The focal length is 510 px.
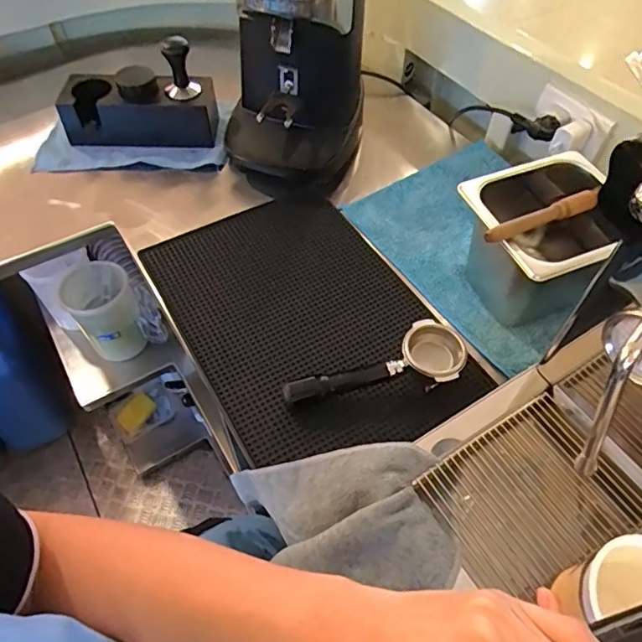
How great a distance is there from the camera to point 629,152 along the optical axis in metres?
0.227

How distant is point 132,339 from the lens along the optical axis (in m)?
1.054

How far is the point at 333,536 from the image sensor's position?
44.3 centimetres

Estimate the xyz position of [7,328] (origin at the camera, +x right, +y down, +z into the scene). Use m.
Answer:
(-0.731, 0.019, 1.193)

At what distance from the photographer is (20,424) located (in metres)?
1.278

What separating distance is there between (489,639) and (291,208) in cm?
66.9

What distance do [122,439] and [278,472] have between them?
998mm

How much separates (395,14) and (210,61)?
37.1 centimetres

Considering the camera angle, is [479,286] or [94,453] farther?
[94,453]

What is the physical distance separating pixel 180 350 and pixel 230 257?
363 mm

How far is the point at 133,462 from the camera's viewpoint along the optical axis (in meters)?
1.417

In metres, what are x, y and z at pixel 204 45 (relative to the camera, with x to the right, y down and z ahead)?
(-0.229, -0.542, 1.008)

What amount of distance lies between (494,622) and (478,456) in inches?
10.02

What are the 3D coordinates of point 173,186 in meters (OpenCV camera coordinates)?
(-0.252, -0.231, 0.878)

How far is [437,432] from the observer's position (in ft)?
1.491

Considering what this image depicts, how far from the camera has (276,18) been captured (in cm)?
67.3

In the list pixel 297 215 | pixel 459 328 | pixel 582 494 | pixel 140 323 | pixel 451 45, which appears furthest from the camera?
pixel 140 323

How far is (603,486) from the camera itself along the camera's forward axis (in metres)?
0.457

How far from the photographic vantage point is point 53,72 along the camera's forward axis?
95.3 cm

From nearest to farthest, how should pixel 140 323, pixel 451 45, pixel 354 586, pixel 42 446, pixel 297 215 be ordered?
pixel 354 586 → pixel 297 215 → pixel 451 45 → pixel 140 323 → pixel 42 446

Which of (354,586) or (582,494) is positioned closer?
(354,586)

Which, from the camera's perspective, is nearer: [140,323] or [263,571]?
[263,571]

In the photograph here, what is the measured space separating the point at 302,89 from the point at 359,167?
0.661ft
